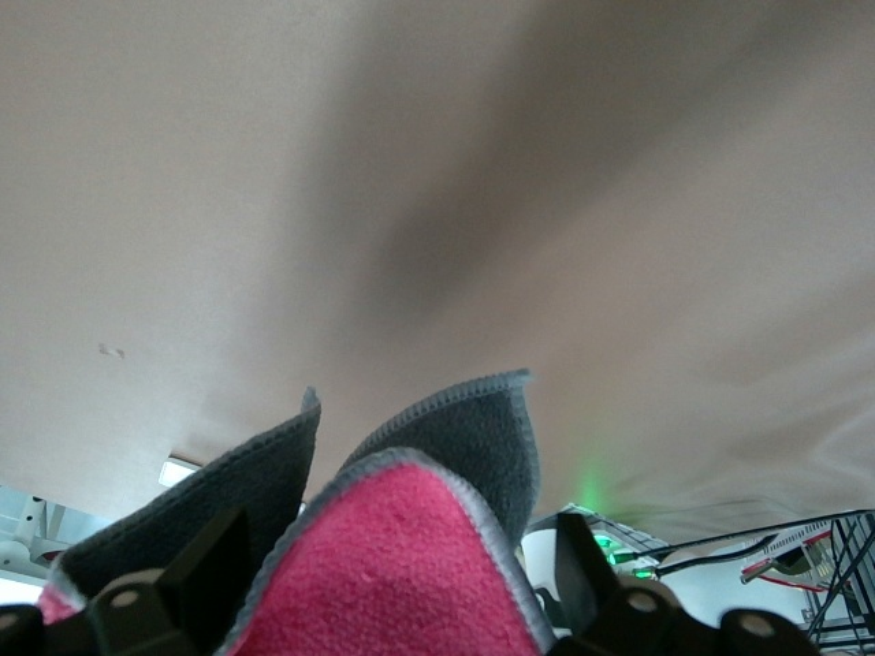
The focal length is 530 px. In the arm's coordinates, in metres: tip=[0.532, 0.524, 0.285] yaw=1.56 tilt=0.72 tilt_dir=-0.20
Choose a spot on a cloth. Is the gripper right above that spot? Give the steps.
Cloth: at (397, 574)
Where the gripper would land: (406, 522)
Gap right in the picture ≈ 0.001 m
Gap up in the picture ≈ 0.004 m
Picture right, in the arm's axes = (cos(yaw), sin(yaw)) = (cos(1.56), sin(1.56)) = (0.011, 1.000)
Picture up, in the arm's axes = (-sin(yaw), cos(yaw)) = (-1.000, 0.011)
Move = gap right · picture right + gap up · picture up = 0.001 · (0.011, 1.000) + 0.004 · (-1.000, 0.011) = (-0.004, 0.001) m
New position = tip + move = (0.532, 0.524) + (-0.004, 0.001) = (0.528, 0.525) m
Length of the move = √((-0.004)² + 0.001²) = 0.004 m
Lined up (within 0.02 m)? 0.004 < 0.02, so yes
